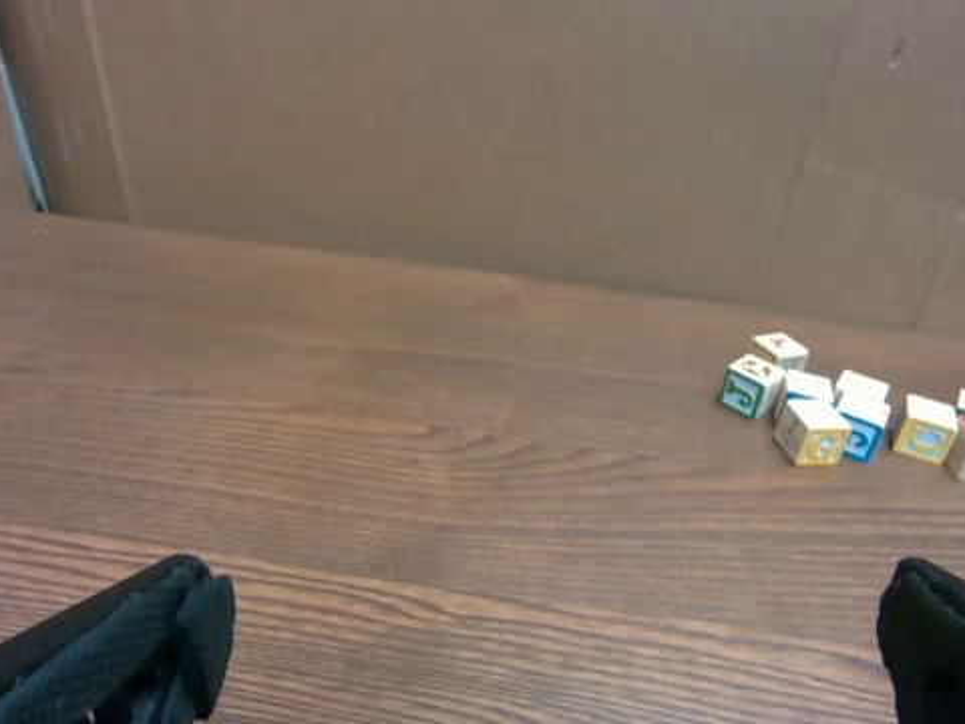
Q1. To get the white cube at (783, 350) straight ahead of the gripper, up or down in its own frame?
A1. The gripper should go down.

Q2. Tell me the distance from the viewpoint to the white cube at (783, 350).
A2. I'd say 48 cm.

